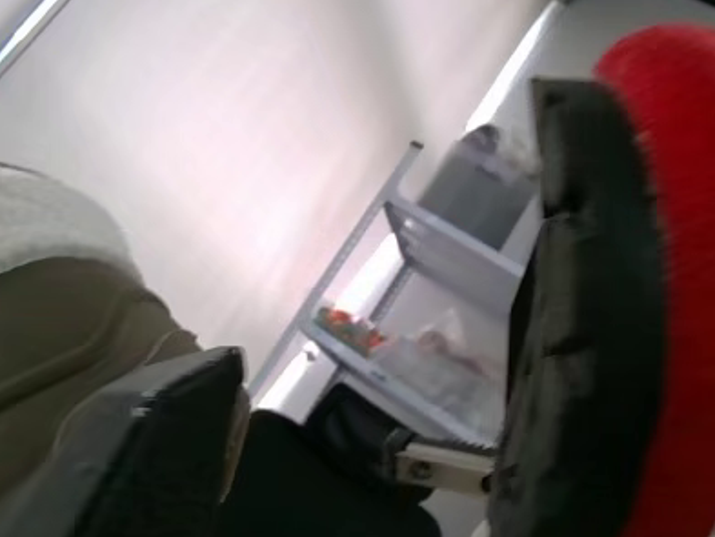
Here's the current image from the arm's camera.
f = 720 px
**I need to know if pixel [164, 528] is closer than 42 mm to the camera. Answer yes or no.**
no

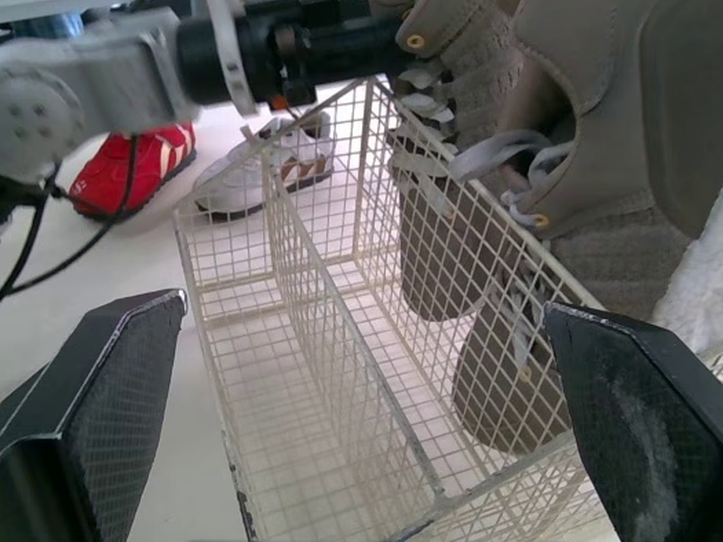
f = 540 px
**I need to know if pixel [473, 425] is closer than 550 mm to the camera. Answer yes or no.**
yes

